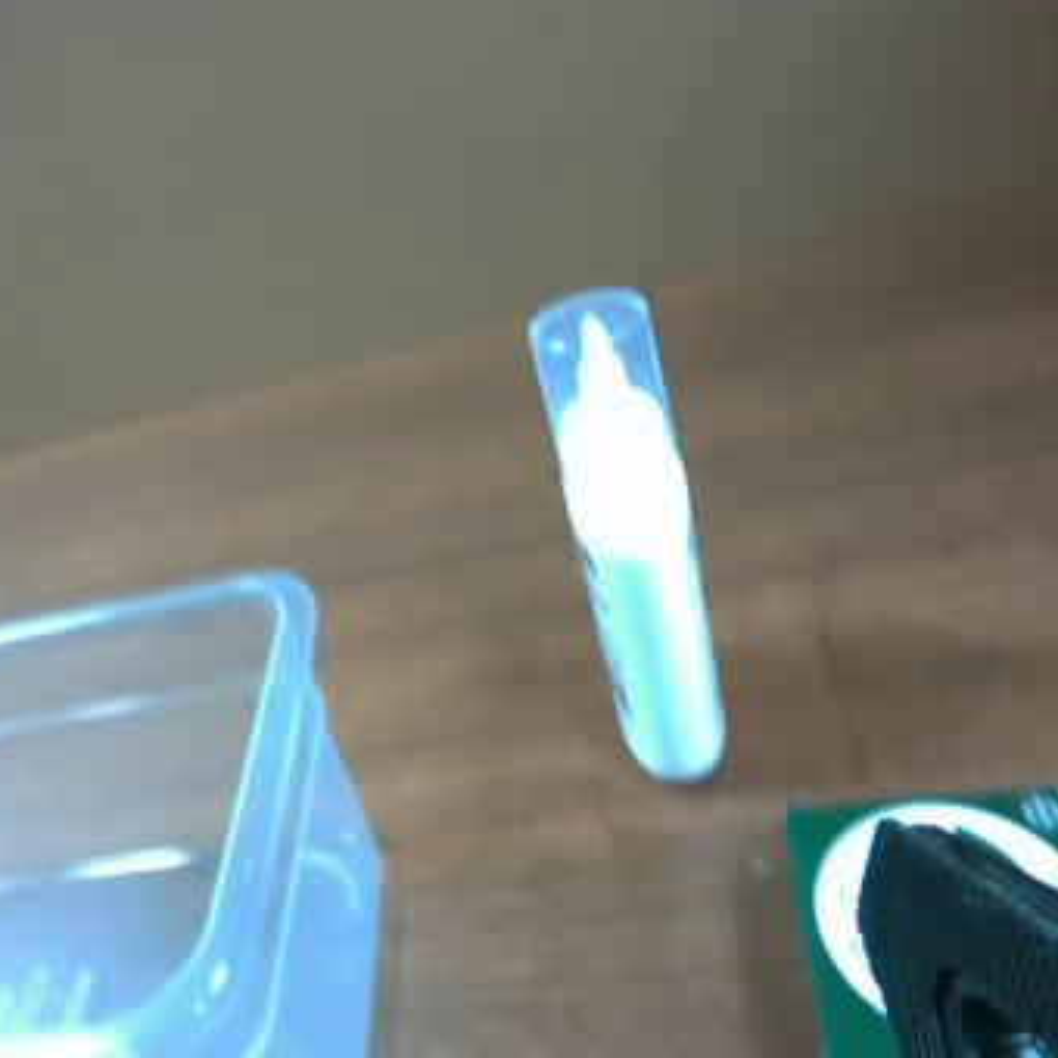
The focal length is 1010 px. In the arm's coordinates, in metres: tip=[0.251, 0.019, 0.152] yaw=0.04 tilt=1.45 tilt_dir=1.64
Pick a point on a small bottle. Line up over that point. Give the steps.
Small bottle: at (623, 480)
Going straight down, the gripper lands: below the image
Gap right in the image ~ 0.037 m
Gap up in the image ~ 0.150 m
Image right, in the arm's axes = (cos(yaw), sin(yaw)) = (cos(0.04), sin(0.04)) = (0.999, 0.040)
Image up, in the arm's axes = (-sin(yaw), cos(yaw)) = (-0.040, 0.999)
Move = gap right * image right + gap up * image up = 0.037 * (0.999, 0.040) + 0.150 * (-0.040, 0.999) = (0.031, 0.151) m
Goal = tip + move = (0.251, 0.019) + (0.031, 0.151) = (0.282, 0.170) m
Distance to move = sqrt(0.031**2 + 0.151**2) = 0.154 m
Lined up before the move (within 0.02 m)? 0.154 >= 0.02, so no
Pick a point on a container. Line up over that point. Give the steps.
Container: at (85, 751)
Going straight down, the gripper lands: below the image
Gap right in the image ~ -0.139 m
Gap up in the image ~ 0.160 m
Image right, in the arm's axes = (cos(yaw), sin(yaw)) = (cos(0.04), sin(0.04)) = (0.999, 0.040)
Image up, in the arm's axes = (-sin(yaw), cos(yaw)) = (-0.040, 0.999)
Move = gap right * image right + gap up * image up = -0.139 * (0.999, 0.040) + 0.160 * (-0.040, 0.999) = (-0.145, 0.154) m
Goal = tip + move = (0.251, 0.019) + (-0.145, 0.154) = (0.106, 0.173) m
Distance to move = sqrt((-0.145)**2 + 0.154**2) = 0.212 m
Lined up before the move (within 0.02 m)? 0.212 >= 0.02, so no
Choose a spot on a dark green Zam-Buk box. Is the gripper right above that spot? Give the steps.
Dark green Zam-Buk box: at (1019, 823)
Going straight down, the gripper lands: below the image
Gap right in the image ~ 0.104 m
Gap up in the image ~ 0.093 m
Image right, in the arm's axes = (cos(yaw), sin(yaw)) = (cos(0.04), sin(0.04)) = (0.999, 0.040)
Image up, in the arm's axes = (-sin(yaw), cos(yaw)) = (-0.040, 0.999)
Move = gap right * image right + gap up * image up = 0.104 * (0.999, 0.040) + 0.093 * (-0.040, 0.999) = (0.100, 0.097) m
Goal = tip + move = (0.251, 0.019) + (0.100, 0.097) = (0.351, 0.116) m
Distance to move = sqrt(0.100**2 + 0.097**2) = 0.139 m
Lined up (within 0.02 m)? 0.139 >= 0.02, so no
